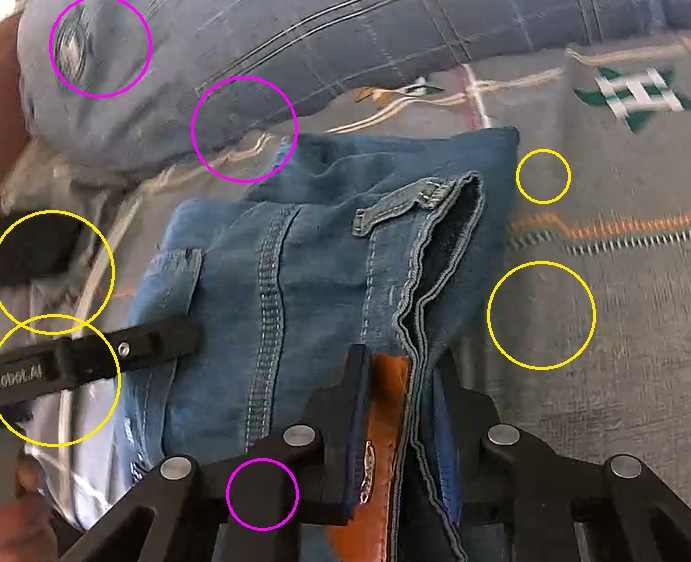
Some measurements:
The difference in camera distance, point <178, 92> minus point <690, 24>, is 24.2 centimeters.
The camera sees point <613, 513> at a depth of 5.1 centimeters.
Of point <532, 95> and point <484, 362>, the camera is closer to point <484, 362>.
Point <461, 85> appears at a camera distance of 32.7 centimeters.
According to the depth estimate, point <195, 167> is 50.7 centimeters from the camera.
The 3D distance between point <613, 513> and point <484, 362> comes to 13.0 centimeters.
